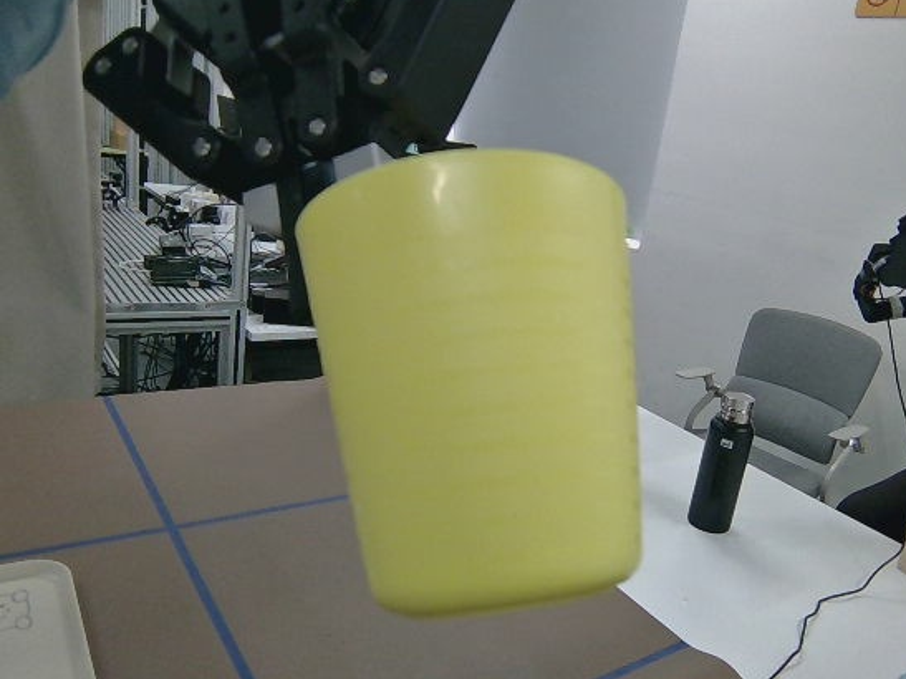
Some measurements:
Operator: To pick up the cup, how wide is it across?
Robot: 6.5 cm
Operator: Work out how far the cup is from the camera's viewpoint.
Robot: 14.5 cm
